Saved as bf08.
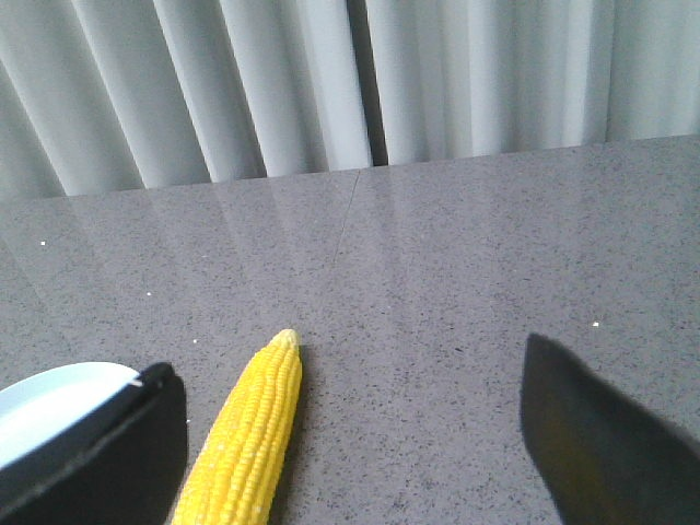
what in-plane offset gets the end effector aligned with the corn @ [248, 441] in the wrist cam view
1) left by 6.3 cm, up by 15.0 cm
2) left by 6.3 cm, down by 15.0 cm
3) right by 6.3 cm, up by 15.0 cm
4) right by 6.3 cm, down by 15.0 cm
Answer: 2) left by 6.3 cm, down by 15.0 cm
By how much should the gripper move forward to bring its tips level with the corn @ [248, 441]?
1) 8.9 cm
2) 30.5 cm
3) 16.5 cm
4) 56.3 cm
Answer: 3) 16.5 cm
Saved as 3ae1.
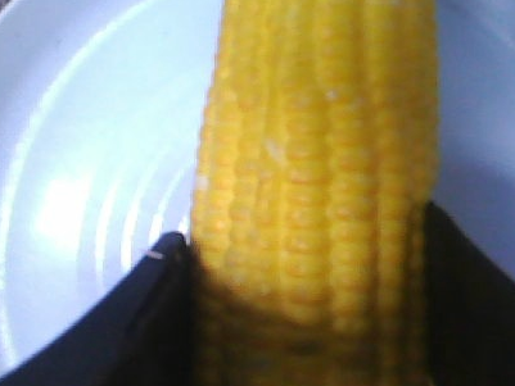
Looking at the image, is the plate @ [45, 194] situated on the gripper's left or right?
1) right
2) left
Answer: 2) left
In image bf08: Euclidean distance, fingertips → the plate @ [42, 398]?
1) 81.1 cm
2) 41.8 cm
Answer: 2) 41.8 cm
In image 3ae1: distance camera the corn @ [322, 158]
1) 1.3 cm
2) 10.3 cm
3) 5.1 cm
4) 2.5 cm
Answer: 2) 10.3 cm
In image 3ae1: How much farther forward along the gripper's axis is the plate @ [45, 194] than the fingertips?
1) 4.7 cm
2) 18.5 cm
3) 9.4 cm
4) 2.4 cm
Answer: 1) 4.7 cm
